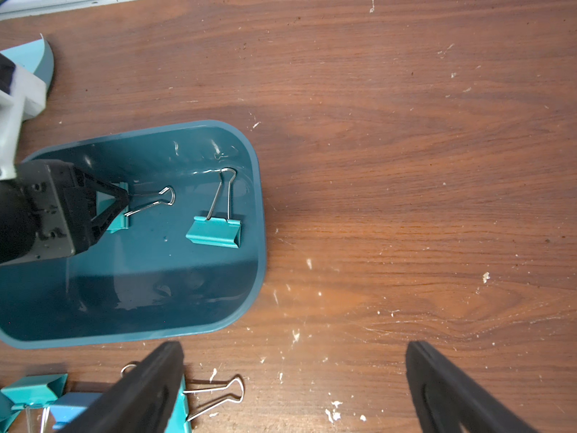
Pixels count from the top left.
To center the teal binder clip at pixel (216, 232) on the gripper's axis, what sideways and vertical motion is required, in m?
left 0.069 m / down 0.037 m
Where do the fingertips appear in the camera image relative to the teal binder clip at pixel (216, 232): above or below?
below
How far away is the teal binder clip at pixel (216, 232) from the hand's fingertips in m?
roughly 0.175 m
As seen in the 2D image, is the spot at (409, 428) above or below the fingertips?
below
